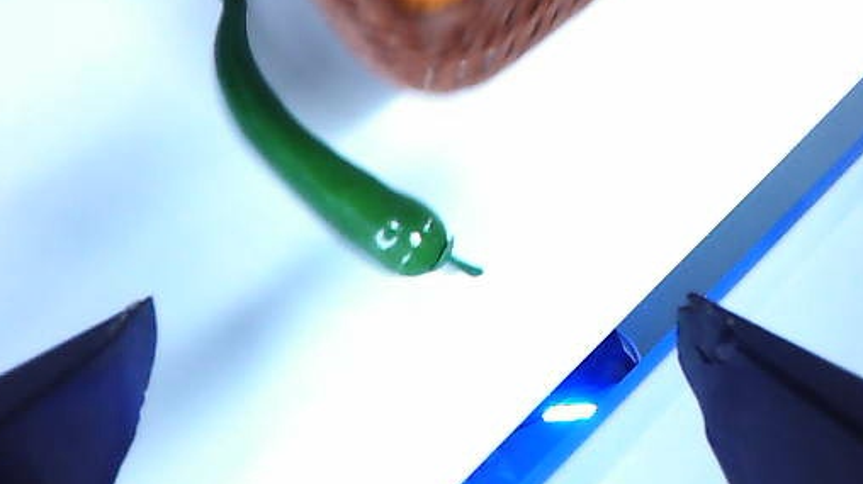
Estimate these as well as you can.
Question: Fingertips to the basket near column 544, row 14: how far?
[A] 6.3 inches
[B] 11.1 inches
Answer: [A] 6.3 inches

Question: Robot, is the cucumber near column 315, row 158 under 10 inches from your finger tips?
[A] Yes
[B] No
Answer: [A] Yes

